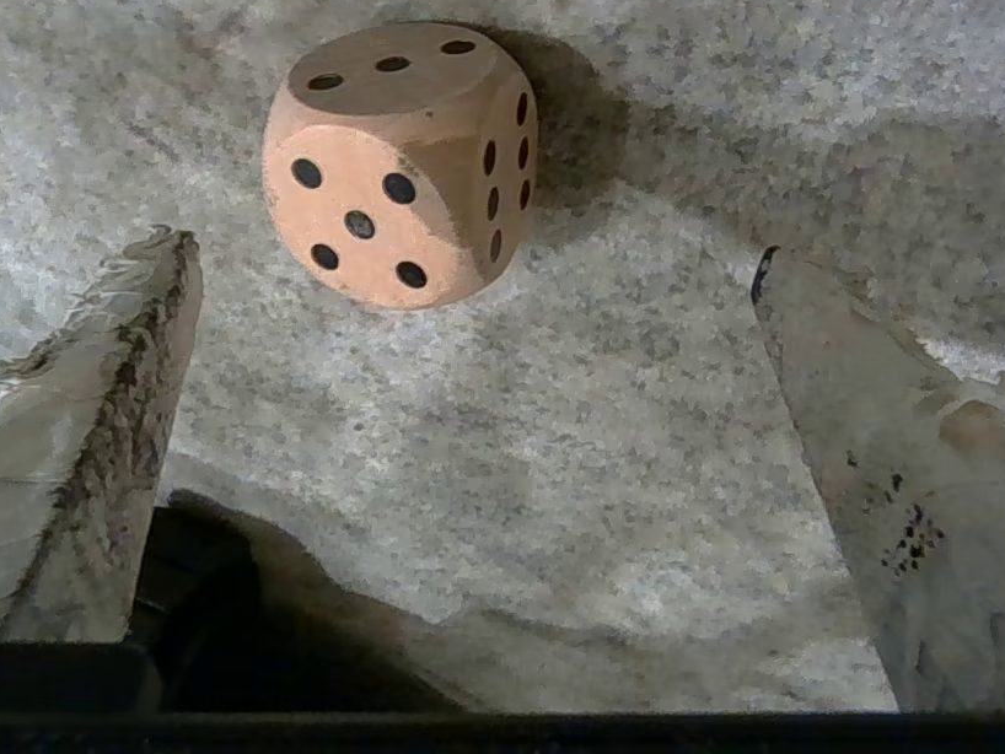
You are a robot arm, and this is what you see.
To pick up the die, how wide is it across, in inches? Roughly 2.5 inches.
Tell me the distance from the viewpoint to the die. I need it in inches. Roughly 6.0 inches.
